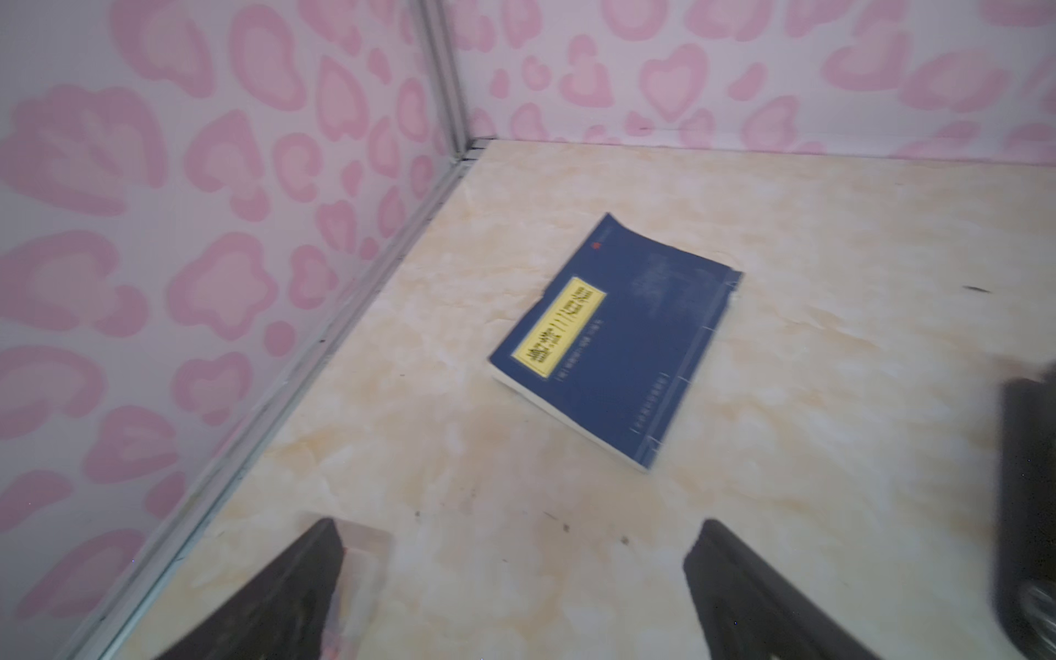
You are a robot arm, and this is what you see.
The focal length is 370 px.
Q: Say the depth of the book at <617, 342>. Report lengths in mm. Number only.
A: 280
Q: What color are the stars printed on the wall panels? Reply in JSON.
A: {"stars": null, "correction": "The wall panels are printed with hearts, not stars.", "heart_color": "pink"}
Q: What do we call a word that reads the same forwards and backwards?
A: It is called a palindrome.
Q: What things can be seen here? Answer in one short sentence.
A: There is a dark blue book with a yellow label, a clear see-through item, a dark object at the right edge, two dark gripper fingers, and patterned wall panels around a beige surface.
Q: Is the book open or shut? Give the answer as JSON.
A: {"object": "book", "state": "shut"}
